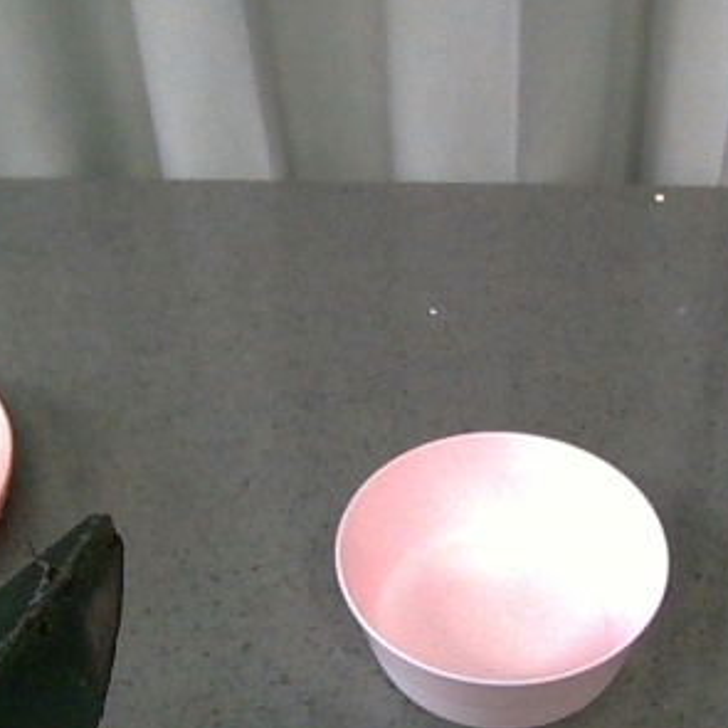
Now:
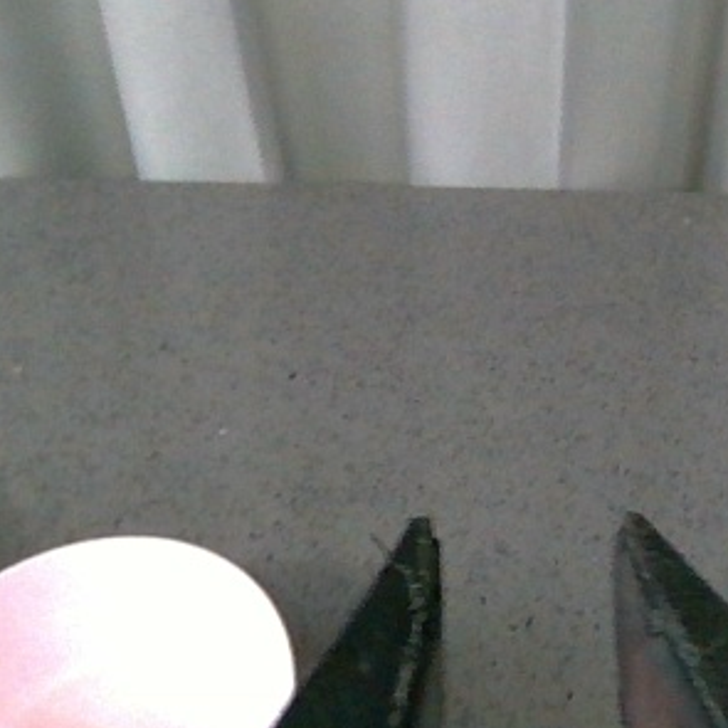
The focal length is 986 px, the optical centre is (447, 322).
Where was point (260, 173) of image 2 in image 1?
[267, 172]
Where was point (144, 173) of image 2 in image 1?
[169, 173]
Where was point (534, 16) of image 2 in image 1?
[493, 36]
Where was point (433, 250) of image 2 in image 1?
[413, 229]
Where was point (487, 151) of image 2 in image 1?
[457, 150]
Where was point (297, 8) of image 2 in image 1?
[300, 33]
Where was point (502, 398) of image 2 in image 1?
[468, 332]
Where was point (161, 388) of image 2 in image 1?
[195, 328]
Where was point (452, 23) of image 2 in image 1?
[428, 43]
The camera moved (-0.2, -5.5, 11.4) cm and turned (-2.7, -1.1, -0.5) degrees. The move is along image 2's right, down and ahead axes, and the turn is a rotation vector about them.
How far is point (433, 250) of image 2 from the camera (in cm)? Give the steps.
Match in image 1: (413, 229)
Lens distortion: small
Corrected for the turn = (413, 229) rotated by (2.7, 1.1, 0.5) degrees = (433, 182)
Disparity in y = 182 − 250 = -68 px
Pixels from centre = 182 − 322 = -140 px
Depth = (focal length × move down − pixels from centre × move ahead) / disparity = (986 × (-5.5) − (-140) × 11.4) / (-68) = (-5423 − (-1596)) / (-68) = -3827 / (-68) = 56.3 cm
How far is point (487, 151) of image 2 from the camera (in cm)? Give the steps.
Match in image 1: (457, 150)
Lens distortion: small
Corrected for the turn = (457, 150) rotated by (2.7, 1.1, 0.5) degrees = (478, 102)
Disparity in y = 102 − 151 = -49 px
Pixels from centre = 102 − 322 = -220 px
Depth = (focal length × move down − pixels from centre × move ahead) / disparity = (986 × (-5.5) − (-220) × 11.4) / (-49) = (-5423 − (-2508)) / (-49) = -2915 / (-49) = 59.5 cm
